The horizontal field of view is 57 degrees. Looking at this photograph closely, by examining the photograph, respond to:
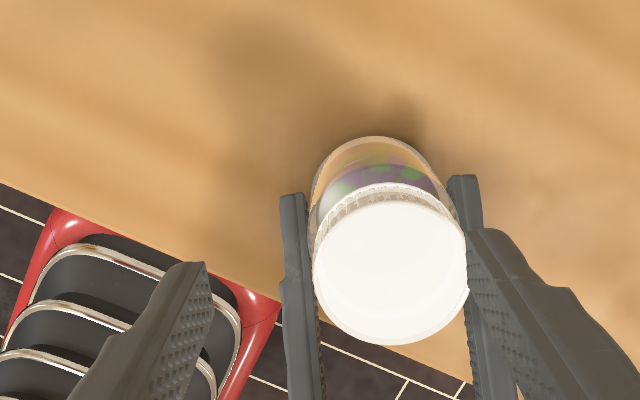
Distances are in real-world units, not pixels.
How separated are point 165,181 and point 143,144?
2.2 centimetres

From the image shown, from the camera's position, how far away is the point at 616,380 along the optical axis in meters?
0.095

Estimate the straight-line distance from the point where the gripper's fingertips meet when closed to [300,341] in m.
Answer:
0.086

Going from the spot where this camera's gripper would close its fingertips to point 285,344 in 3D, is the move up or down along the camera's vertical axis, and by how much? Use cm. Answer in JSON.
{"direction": "down", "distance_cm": 3.9}

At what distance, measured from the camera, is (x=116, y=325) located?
918 mm

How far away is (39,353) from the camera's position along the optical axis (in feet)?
2.823

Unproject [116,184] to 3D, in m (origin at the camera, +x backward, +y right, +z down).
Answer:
(-0.302, -0.105, -0.008)

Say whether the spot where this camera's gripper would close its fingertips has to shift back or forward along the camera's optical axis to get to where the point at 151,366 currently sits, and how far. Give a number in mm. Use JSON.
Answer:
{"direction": "back", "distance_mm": 50}

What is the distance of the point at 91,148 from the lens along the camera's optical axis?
0.971 ft

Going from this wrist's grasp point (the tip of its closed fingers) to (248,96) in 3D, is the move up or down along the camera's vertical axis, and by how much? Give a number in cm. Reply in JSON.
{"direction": "up", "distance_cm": 7.1}

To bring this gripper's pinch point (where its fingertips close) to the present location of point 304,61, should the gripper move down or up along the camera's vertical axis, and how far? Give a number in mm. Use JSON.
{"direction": "up", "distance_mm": 87}

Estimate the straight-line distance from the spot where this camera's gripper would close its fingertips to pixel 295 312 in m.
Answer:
0.084

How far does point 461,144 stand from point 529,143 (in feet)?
0.111

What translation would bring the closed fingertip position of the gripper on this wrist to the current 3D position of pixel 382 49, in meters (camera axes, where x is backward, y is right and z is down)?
(-0.112, 0.025, -0.092)

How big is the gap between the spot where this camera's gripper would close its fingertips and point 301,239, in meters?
0.085

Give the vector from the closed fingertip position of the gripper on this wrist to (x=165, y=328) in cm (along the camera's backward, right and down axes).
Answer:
(3.6, -3.9, 0.8)

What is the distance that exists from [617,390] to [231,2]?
0.235 meters

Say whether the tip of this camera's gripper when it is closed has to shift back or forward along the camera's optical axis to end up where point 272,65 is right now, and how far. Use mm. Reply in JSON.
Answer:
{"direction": "forward", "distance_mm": 115}

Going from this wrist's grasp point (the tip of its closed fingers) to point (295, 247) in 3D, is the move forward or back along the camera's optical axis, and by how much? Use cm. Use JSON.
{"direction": "forward", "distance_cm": 8.3}

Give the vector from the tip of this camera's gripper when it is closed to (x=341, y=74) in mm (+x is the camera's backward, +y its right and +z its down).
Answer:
(-116, 6, -81)
